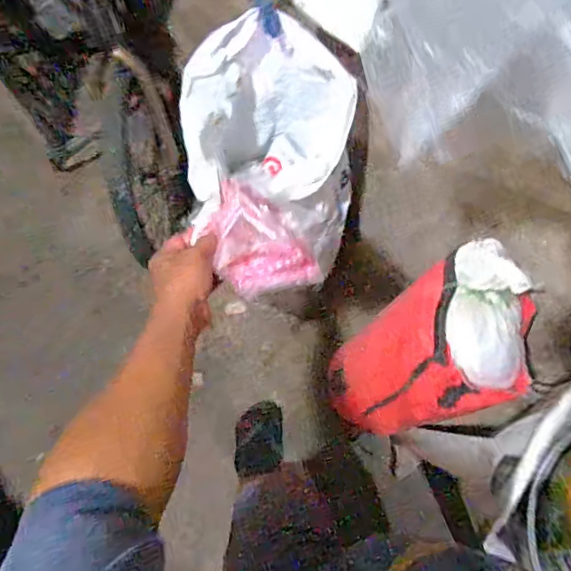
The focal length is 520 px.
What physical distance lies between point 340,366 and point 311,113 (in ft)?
1.885

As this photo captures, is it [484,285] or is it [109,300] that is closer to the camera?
[484,285]

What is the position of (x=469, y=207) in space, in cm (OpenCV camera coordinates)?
(33.2, -14.0, 94.4)

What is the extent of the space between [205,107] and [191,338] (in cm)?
55.5

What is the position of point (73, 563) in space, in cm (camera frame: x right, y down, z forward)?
(-13.1, 17.1, 32.2)

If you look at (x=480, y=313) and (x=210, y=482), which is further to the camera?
(x=210, y=482)

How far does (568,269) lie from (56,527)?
79.9cm

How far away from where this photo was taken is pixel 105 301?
4.023 ft

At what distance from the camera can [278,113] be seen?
116.2 centimetres

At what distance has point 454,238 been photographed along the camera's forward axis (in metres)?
1.045

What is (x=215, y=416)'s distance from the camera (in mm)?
1282

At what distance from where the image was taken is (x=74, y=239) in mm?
1358

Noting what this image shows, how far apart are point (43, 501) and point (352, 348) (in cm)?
88.4

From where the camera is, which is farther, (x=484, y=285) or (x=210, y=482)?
(x=210, y=482)

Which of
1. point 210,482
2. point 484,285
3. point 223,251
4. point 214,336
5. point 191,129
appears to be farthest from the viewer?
point 214,336

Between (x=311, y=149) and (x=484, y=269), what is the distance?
56.5cm

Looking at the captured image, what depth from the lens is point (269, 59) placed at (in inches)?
40.42

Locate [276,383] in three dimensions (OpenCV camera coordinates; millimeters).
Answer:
(-26, 273, 1457)

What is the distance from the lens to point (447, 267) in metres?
0.907

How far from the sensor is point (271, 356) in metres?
1.461

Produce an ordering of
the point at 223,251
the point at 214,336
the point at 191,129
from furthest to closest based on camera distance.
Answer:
the point at 214,336
the point at 191,129
the point at 223,251

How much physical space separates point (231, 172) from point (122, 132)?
0.841 feet

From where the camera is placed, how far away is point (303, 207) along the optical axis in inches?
37.69
